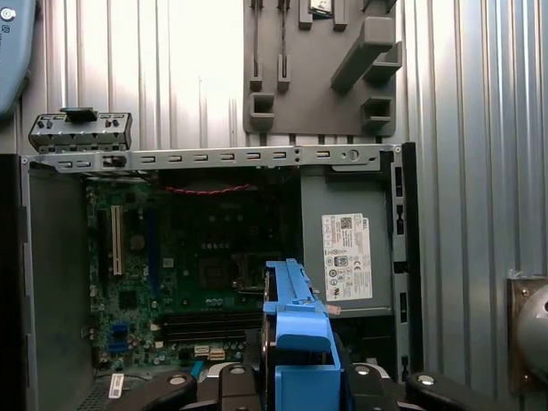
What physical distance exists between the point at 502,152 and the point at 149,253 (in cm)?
50.0

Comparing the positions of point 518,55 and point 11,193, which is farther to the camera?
point 518,55

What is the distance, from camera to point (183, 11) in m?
0.470

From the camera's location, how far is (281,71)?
17.62 inches

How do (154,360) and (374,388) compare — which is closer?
(374,388)

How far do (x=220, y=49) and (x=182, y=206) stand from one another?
217 mm

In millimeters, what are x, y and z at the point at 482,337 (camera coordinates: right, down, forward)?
(292, 185, 486)

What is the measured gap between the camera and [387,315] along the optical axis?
0.318m

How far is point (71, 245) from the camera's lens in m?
0.401

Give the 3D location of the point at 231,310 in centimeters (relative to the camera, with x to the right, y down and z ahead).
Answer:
(-5.4, 13.4, 44.6)

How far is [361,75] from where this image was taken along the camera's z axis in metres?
0.430

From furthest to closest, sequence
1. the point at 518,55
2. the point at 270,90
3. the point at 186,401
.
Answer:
1. the point at 518,55
2. the point at 270,90
3. the point at 186,401

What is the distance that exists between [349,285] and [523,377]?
0.363 metres

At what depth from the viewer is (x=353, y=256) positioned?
0.317m

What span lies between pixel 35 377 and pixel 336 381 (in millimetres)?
296

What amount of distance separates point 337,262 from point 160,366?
282mm

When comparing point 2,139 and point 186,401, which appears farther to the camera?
point 2,139

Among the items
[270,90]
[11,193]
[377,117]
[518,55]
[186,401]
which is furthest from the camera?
[518,55]

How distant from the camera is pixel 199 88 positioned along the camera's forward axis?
46.8cm

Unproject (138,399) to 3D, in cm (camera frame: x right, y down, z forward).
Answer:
(-3.6, 5.1, 9.1)

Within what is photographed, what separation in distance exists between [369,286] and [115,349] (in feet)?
1.065

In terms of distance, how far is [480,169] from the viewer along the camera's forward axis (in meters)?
0.491

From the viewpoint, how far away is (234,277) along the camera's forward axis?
0.446 metres
